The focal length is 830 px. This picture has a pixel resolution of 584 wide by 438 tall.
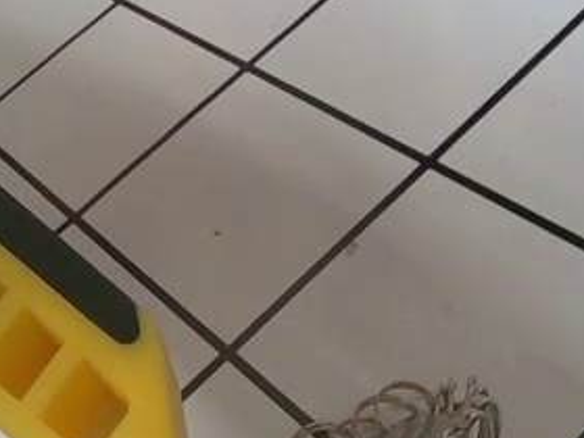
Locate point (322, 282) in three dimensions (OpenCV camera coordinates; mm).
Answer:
(10, 22, 286)

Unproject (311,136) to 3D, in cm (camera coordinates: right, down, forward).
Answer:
(0.7, -3.2, 32.9)

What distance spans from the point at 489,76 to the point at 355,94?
1.96 inches

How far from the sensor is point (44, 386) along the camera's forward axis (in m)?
0.11

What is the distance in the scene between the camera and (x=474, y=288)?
0.27 meters

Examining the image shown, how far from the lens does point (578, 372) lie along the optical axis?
9.73 inches

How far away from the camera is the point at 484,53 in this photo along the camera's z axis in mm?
335

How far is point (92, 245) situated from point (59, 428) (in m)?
0.22

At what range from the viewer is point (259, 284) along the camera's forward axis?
0.954 feet

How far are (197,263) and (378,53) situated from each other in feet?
0.39

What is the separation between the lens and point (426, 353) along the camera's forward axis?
26.1cm

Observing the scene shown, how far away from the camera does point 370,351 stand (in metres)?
0.27

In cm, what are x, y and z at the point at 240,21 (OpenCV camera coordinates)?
(-2.4, -9.0, 38.4)

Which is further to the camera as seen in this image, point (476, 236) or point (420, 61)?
point (420, 61)

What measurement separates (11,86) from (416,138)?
0.20 m

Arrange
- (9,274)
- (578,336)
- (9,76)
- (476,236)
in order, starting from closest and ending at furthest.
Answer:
1. (9,274)
2. (578,336)
3. (476,236)
4. (9,76)

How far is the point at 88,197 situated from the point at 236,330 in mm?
99

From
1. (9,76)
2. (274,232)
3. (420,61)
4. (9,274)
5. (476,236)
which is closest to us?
(9,274)

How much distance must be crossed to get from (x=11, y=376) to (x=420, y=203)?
20.4cm

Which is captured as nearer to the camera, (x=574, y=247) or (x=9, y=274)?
(x=9, y=274)

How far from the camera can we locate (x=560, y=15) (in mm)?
337

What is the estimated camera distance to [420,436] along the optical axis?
0.24 meters
